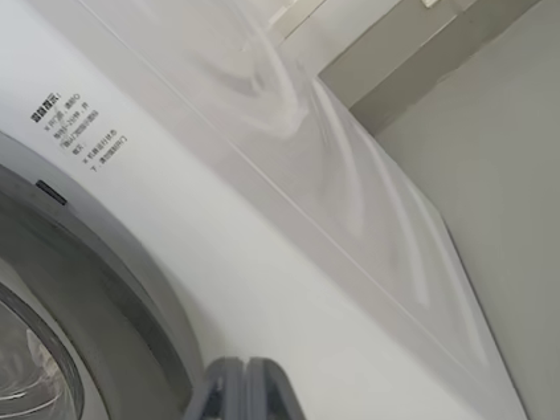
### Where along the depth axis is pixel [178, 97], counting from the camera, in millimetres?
377

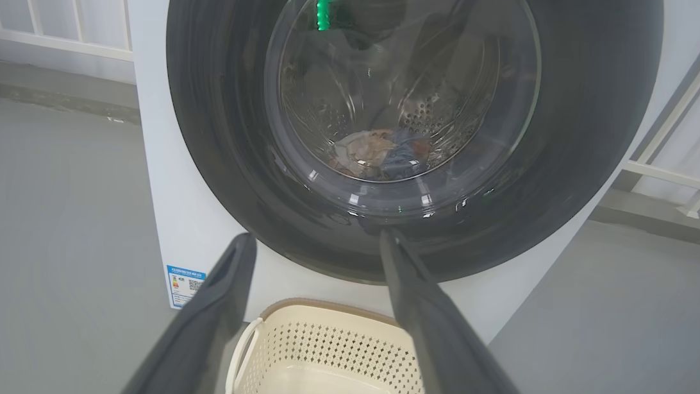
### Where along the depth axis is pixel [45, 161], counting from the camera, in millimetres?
803

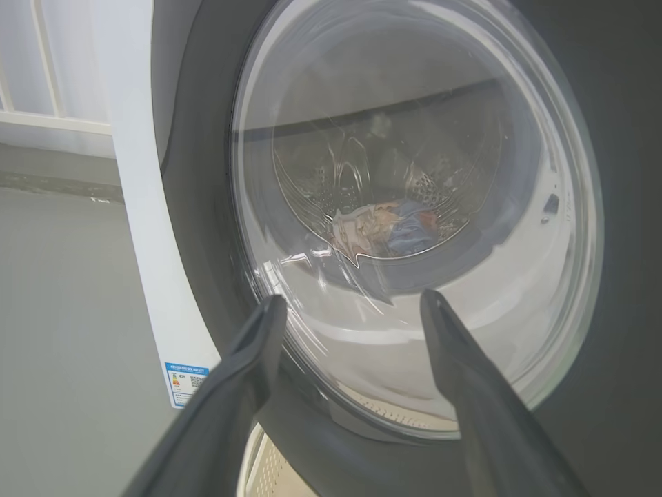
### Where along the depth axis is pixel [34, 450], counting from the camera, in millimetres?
511

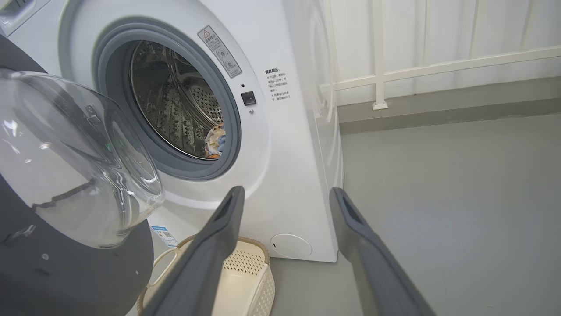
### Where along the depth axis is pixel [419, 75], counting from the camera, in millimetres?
941

